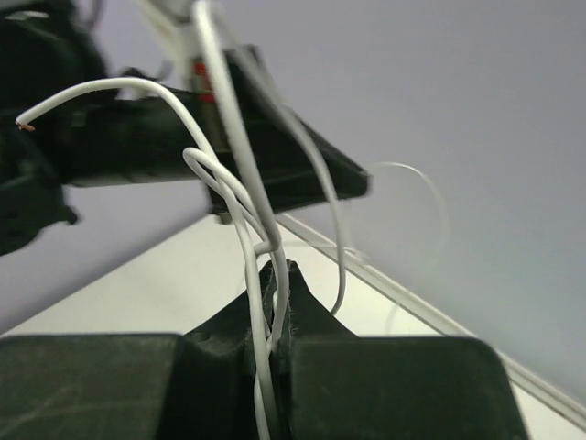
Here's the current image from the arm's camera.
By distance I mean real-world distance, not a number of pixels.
Say how far the spot at [537, 253] is from the spot at [198, 92].
about 49.1 centimeters
Where along the depth axis is the spot at [17, 57], counting from the camera?
about 18.4 centimeters
please estimate depth for the spot at [198, 92]
about 20.0 centimeters
Based on this photo, what's the distance between the spot at [476, 333] and the spot at [17, 57]?
about 70.2 centimeters
Depth of the spot at [561, 232] from the viewer?
about 45.0 centimeters
Range to the spot at [21, 181]?
about 20.3 centimeters
I'd like the distance from the camera to the spot at [476, 333].
about 63.2 centimeters
Depth of the spot at [537, 253] from the viewer?
about 48.5 centimeters
